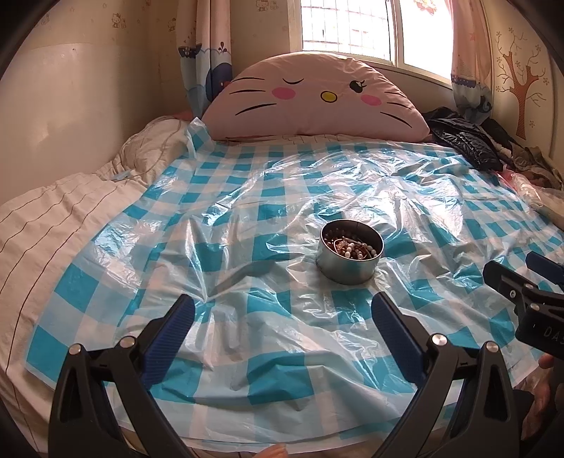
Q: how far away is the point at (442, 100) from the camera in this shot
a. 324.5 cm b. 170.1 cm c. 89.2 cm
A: c
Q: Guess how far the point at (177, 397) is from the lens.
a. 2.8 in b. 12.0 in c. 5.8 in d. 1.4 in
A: c
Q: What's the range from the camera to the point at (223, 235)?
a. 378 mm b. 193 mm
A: a
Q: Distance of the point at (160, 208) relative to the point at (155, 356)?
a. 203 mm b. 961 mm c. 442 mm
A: c
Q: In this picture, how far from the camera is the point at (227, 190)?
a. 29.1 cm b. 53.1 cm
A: b
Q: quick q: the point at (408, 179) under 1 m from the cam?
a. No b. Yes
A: b
